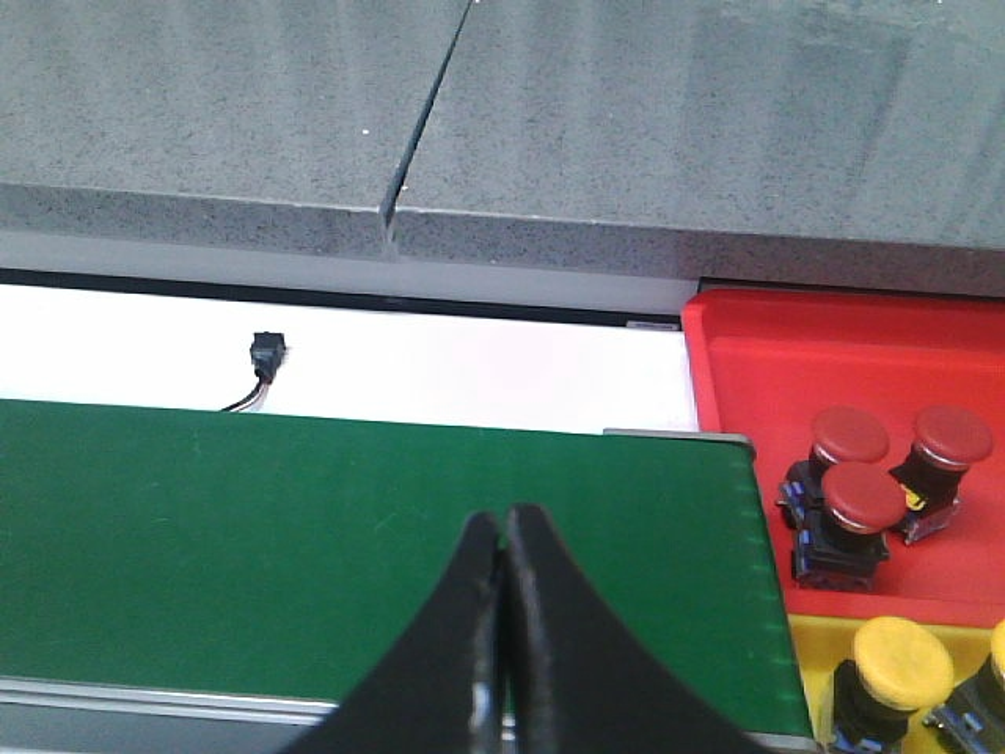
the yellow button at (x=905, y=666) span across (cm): 3.6
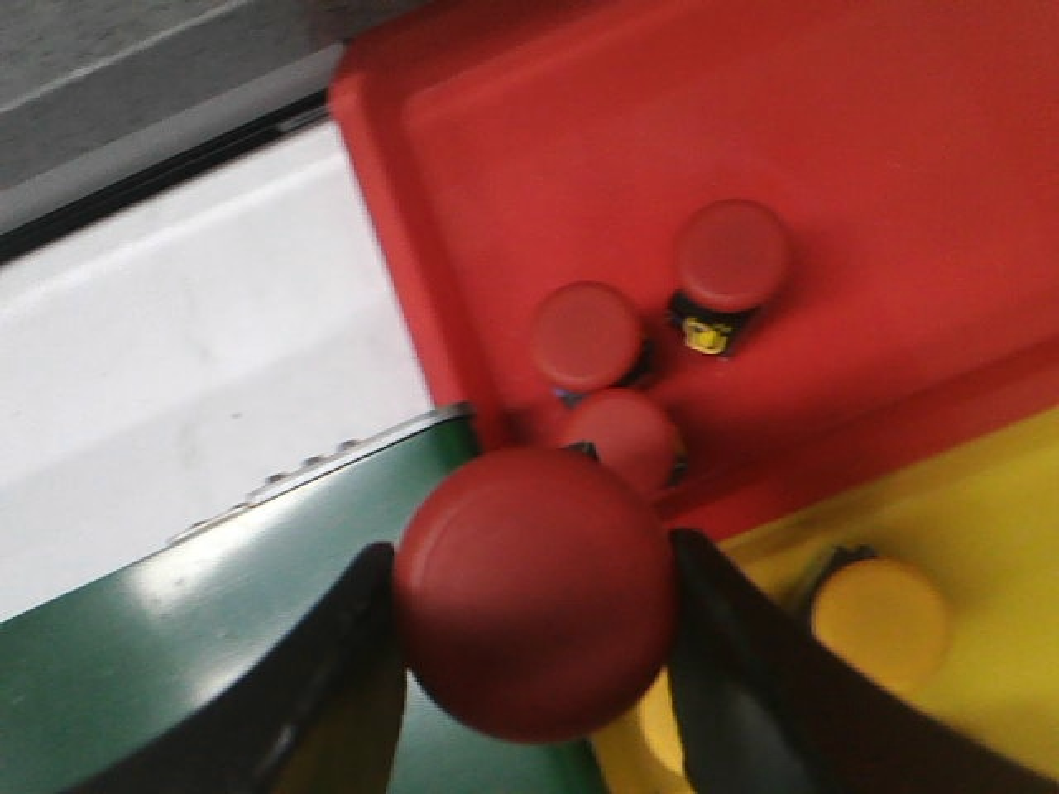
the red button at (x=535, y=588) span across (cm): 3.4
